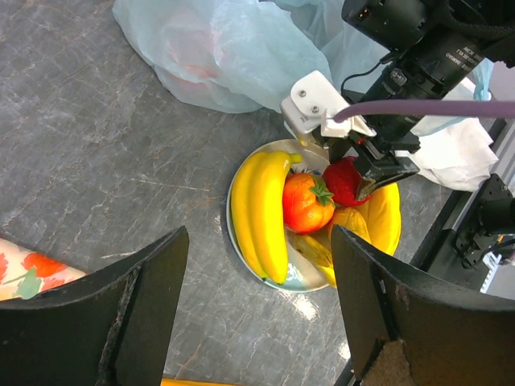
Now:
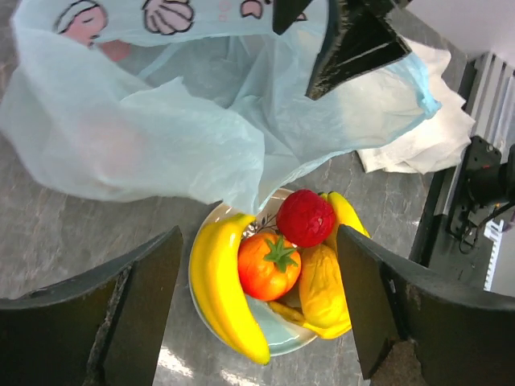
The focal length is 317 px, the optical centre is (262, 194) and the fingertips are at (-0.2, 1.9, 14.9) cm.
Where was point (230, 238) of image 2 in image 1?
[284, 162]
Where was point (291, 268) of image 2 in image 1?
[328, 208]
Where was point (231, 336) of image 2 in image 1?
[260, 248]
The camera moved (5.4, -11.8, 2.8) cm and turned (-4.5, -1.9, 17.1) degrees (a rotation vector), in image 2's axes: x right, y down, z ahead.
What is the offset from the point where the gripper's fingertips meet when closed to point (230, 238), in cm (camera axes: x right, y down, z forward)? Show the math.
Match in image 1: (284, 162)
Lens distortion: small
Without the rotation = (284, 162) rotated by (4.5, 1.9, -17.1) degrees = (280, 130)
Parallax in y = 130 - 238 = -108 px
Pixels from centre = 130 - 194 = -64 px
Depth = (focal length × move down - pixels from centre × move ahead) / parallax = (317 × (-11.8) - (-64) × 2.8) / (-108) = (-3740.6 - (-179.2)) / (-108) = -3561.4 / (-108) = 33.0 cm
Right of the camera = (x - centre x) × depth / focal length = (230 - 262) × 33.0 / 317 = -3.3 cm
Down from the camera = (y - centre y) × depth / focal length = (238 - 194) × 33.0 / 317 = 4.6 cm
From the fingertips = (right, down, depth) - fingertips = (-3.3, 4.6, 33.0) - (-0.2, 1.9, 14.9) = (-3.1, 2.7, 18.1) cm
Between the fingers? no
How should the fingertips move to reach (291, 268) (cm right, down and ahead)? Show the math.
Match in image 1: (328, 208)
Lens distortion: small
Without the rotation = (328, 208) rotated by (4.5, 1.9, -17.1) degrees = (337, 162)
Parallax in y = 162 - 268 = -106 px
Pixels from centre = 162 - 194 = -32 px
Depth = (focal length × move down - pixels from centre × move ahead) / parallax = (317 × (-11.8) - (-32) × 2.8) / (-106) = (-3740.6 - (-89.6)) / (-106) = -3651 / (-106) = 34.4 cm
Right of the camera ≈ 3.2 cm
Down from the camera ≈ 8.2 cm
From the fingertips = (right, down, depth) - fingertips = (3.2, 8.2, 34.4) - (-0.2, 1.9, 14.9) = (3.4, 6.3, 19.5) cm
Between the fingers? no
